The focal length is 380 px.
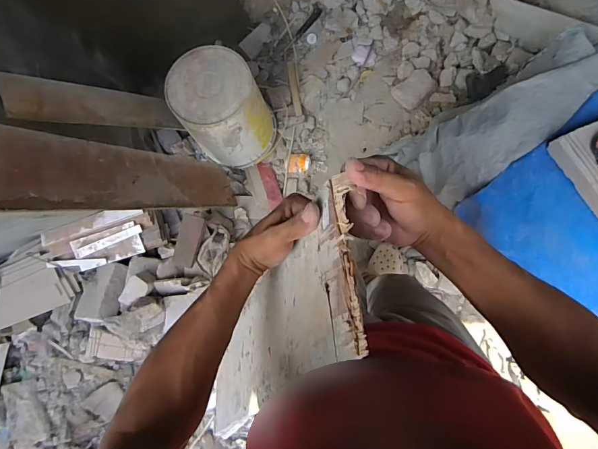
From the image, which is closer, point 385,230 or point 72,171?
point 385,230

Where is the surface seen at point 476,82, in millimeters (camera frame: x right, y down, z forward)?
(653, -526, 1357)

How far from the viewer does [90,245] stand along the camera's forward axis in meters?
1.428

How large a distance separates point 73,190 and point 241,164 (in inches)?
28.33

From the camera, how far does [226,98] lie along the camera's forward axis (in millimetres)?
1185

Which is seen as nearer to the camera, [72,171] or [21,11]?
[72,171]

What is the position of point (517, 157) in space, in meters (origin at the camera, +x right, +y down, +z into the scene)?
(0.554, -0.173, 0.944)

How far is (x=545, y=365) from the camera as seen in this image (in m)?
0.376

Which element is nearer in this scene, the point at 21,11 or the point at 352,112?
the point at 21,11

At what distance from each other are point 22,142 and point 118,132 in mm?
640

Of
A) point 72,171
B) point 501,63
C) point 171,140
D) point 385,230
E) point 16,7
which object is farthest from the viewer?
point 171,140

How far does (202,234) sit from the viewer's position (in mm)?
1390

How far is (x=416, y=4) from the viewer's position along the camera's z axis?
149.5cm

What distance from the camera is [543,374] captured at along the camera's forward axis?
381 millimetres

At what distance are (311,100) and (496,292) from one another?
4.285ft

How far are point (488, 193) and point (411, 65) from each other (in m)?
0.710

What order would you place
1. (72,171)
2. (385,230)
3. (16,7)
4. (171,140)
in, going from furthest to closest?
(171,140)
(16,7)
(72,171)
(385,230)

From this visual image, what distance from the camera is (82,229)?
1.420 m

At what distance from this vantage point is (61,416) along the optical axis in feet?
5.160

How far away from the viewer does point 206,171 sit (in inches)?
55.16

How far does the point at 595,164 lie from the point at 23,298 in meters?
1.977

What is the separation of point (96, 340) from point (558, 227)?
150.2 cm

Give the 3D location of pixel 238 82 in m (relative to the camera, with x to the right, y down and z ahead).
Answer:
(-0.188, -0.445, 1.160)
